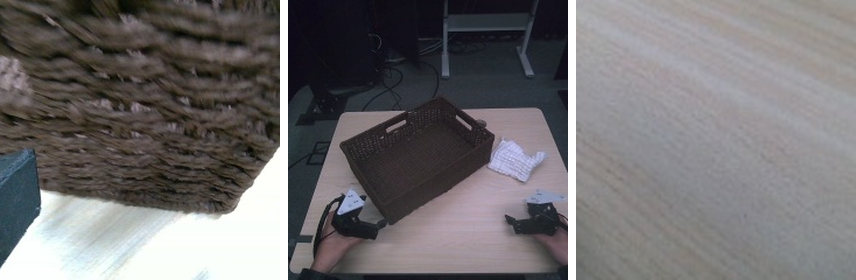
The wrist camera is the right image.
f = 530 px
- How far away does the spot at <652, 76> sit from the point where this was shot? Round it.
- 0.12 m
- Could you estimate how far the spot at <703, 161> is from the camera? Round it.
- 0.11 m
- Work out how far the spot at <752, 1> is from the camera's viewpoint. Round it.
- 0.13 m
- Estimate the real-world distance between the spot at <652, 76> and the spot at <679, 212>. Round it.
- 0.03 m
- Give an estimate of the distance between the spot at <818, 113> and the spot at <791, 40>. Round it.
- 0.02 m
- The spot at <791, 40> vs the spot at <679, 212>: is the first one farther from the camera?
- Yes
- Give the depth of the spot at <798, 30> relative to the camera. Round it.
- 0.13 m
